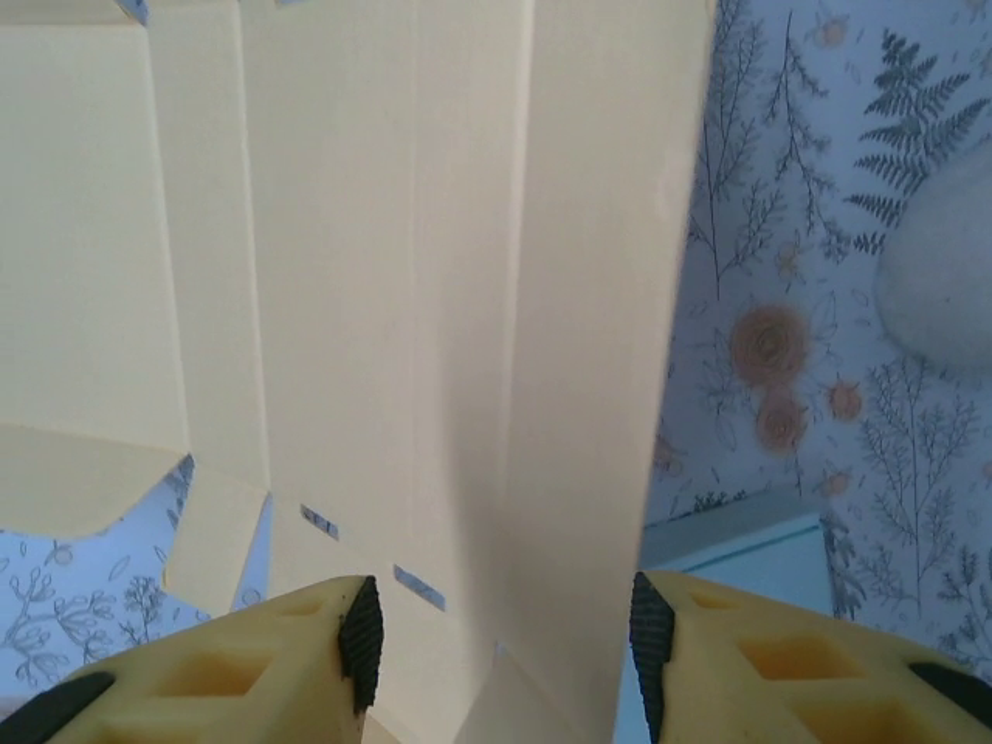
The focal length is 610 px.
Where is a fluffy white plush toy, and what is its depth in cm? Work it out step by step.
Position in the image: (935, 264)
Endpoints: (933, 174), (933, 360)
Span in the image = 360 - 174 = 186 px
Physical span ~ 8.6 cm
Distance = focal length * physical span / span in the image = 610 * 8.6 / 186 = 28.2 cm
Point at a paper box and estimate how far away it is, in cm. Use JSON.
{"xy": [346, 251], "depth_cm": 15.0}
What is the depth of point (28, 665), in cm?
26.6
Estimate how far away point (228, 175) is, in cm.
17.7
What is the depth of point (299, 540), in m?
0.195
